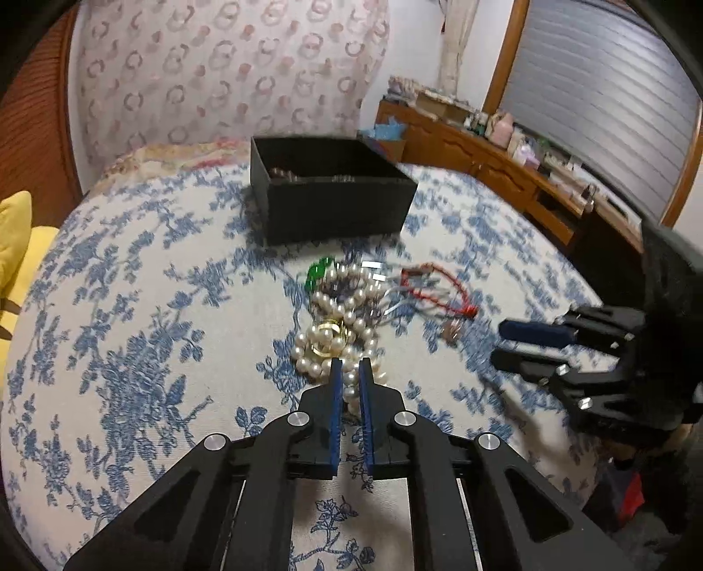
estimated depth of the wooden cabinet at (505, 167) ... 1.141 m
additional distance the spot at (514, 300) beyond the black open box at (330, 193) ... 0.037 m
the black open box at (330, 193) ↔ the wooden cabinet at (505, 167) distance ... 1.410 m
foreground pick, the spot at (382, 351) vs the spot at (458, 176) ... the spot at (382, 351)
